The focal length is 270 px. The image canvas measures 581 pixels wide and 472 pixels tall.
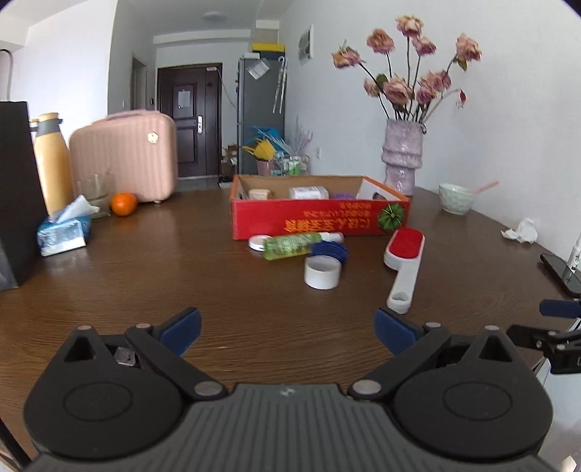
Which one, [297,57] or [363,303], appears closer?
[363,303]

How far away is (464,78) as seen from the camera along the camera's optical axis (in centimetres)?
62.7

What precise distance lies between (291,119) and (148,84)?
8.585ft

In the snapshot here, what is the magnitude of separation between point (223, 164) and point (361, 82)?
135.12 inches

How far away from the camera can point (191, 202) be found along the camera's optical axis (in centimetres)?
64.6

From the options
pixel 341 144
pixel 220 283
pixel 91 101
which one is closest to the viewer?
pixel 220 283

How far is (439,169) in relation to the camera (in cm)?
85.2

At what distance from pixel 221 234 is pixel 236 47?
474.8 cm

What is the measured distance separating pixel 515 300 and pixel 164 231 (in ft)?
1.976

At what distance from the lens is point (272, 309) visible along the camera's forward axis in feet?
0.949

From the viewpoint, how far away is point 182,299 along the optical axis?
0.969ft

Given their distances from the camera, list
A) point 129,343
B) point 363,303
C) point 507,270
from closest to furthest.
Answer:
point 129,343, point 363,303, point 507,270

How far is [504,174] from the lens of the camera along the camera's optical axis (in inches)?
22.76

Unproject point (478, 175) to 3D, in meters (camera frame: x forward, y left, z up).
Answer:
(0.678, -0.589, 0.210)

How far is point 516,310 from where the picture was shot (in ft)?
0.869

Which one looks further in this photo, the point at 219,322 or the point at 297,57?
the point at 297,57

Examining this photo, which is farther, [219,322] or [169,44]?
[169,44]

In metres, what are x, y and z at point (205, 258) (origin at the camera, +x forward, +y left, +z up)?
(0.387, 0.122, -0.023)

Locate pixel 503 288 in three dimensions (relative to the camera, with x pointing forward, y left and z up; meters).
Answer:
(0.317, -0.329, -0.069)

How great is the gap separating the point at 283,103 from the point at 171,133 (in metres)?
2.696

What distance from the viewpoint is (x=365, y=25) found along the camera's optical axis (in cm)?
111.2

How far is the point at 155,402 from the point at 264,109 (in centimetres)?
326.2

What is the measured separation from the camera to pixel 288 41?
2.514m
